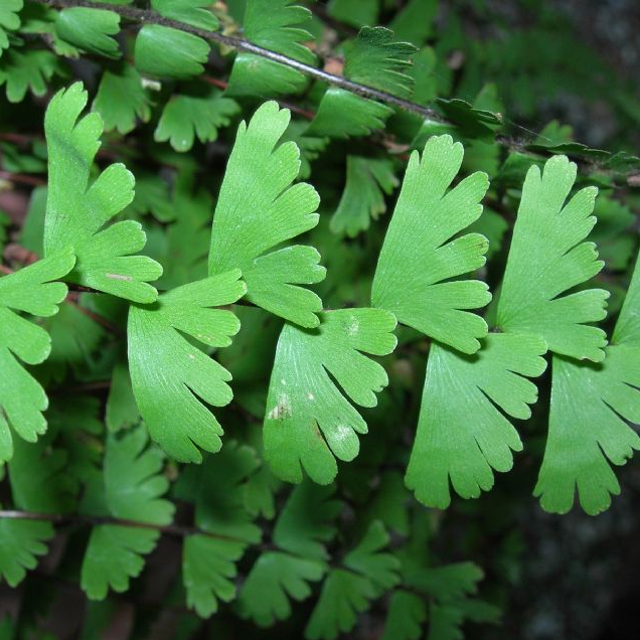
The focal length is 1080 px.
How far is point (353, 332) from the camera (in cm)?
11.4
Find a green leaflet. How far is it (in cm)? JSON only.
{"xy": [267, 220], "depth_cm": 11.3}
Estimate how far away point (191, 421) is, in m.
0.113
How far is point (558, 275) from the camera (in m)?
0.118
